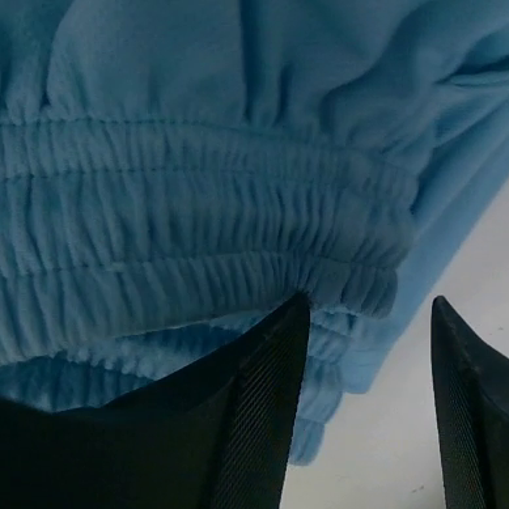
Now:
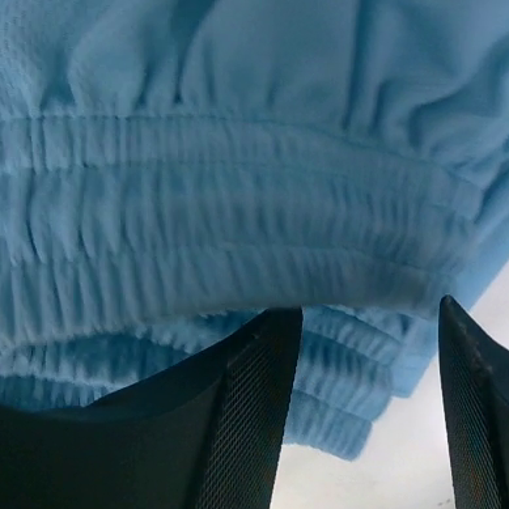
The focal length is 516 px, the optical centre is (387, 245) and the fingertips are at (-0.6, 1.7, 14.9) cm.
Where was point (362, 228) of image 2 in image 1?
[273, 226]
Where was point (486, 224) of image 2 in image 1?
[427, 211]
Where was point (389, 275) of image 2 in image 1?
[307, 272]
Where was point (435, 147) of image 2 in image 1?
[352, 132]
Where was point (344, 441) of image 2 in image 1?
[294, 447]
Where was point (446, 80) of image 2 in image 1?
[353, 61]
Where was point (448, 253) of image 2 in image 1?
[375, 242]
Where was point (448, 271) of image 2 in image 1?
[377, 261]
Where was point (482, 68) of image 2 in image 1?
[391, 46]
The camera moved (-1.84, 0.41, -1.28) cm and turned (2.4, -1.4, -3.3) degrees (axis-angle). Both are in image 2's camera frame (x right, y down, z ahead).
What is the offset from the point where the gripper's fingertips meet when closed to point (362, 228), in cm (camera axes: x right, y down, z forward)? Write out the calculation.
Match in image 1: (273, 226)
Lens distortion: small
With the camera's turn undone = (273, 226) rotated by (-2.4, 1.4, 3.3) degrees = (287, 242)
Shift in x = 287 - 362 = -75 px
Pixels from centre = 287 - 387 = -100 px
Depth = (focal length * move right - pixels from centre * move ahead) / shift = (516 * (-1.84) - (-100) * (-1.28)) / (-75) = (-949.44 - 128) / (-75) = -1077.44 / (-75) = 14.4 cm
Right of the camera = (x - centre x) * depth / focal length = (362 - 387) * 14.4 / 516 = -0.7 cm
Down from the camera = (y - centre y) * depth / focal length = (228 - 245) * 14.4 / 516 = -0.5 cm
From the fingertips = (right, down, depth) - fingertips = (-0.7, -0.5, 14.4) - (-0.6, 1.7, 14.9) = (-0.1, -2.2, -0.5) cm
Between the fingers? maybe
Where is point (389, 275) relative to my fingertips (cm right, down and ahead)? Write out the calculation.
Match in image 1: (307, 272)
Lens distortion: small
With the camera's turn undone = (307, 272) rotated by (-2.4, 1.4, 3.3) degrees = (318, 289)
Shift in x = 318 - 389 = -71 px
Pixels from centre = 318 - 387 = -69 px
Depth = (focal length * move right - pixels from centre * move ahead) / shift = (516 * (-1.84) - (-69) * (-1.28)) / (-71) = (-949.44 - 88.32) / (-71) = -1037.76 / (-71) = 14.6 cm
Right of the camera = (x - centre x) * depth / focal length = (389 - 387) * 14.6 / 516 = 0.1 cm
Down from the camera = (y - centre y) * depth / focal length = (275 - 245) * 14.6 / 516 = 0.8 cm
From the fingertips = (right, down, depth) - fingertips = (0.1, 0.8, 14.6) - (-0.6, 1.7, 14.9) = (0.7, -0.9, -0.3) cm
Between the fingers? yes
